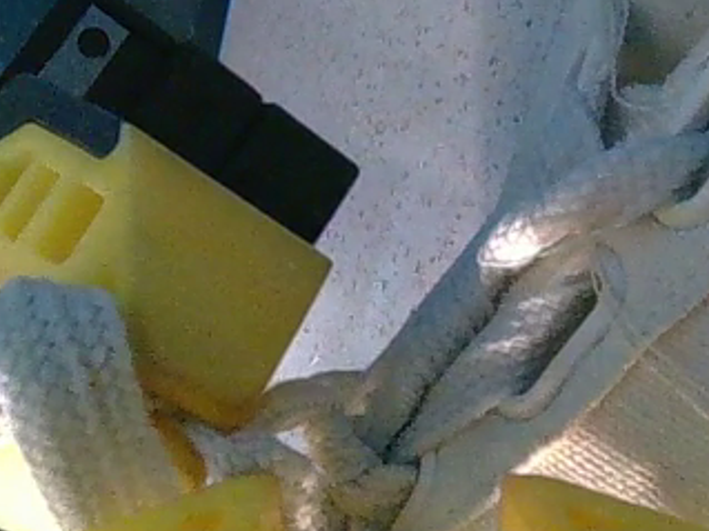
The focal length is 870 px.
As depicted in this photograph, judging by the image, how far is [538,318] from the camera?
10.9 centimetres

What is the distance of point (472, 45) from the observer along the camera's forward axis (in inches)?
10.38

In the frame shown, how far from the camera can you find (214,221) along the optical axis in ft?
0.36

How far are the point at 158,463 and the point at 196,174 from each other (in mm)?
39

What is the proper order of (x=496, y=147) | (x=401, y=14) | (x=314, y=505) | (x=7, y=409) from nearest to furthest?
(x=7, y=409) < (x=314, y=505) < (x=496, y=147) < (x=401, y=14)

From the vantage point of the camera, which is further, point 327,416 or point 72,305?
point 327,416

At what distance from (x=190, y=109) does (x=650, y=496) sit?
110mm

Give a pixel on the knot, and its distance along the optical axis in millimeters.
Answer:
(330,487), 109 millimeters

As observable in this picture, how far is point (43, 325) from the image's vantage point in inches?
3.21

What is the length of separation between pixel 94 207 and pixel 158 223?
0.039ft

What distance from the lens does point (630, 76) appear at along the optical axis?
0.11 m

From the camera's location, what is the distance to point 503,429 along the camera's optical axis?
10.8 cm

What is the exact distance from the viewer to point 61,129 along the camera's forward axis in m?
0.12

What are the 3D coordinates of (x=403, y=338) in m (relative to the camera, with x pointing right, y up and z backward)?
(0.007, -0.010, -0.122)

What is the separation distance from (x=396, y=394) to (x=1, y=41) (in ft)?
2.07

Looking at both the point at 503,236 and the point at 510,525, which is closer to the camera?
the point at 510,525

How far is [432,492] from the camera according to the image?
0.11m

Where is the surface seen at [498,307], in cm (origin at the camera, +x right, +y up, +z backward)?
(1.9, -0.5, -11.5)
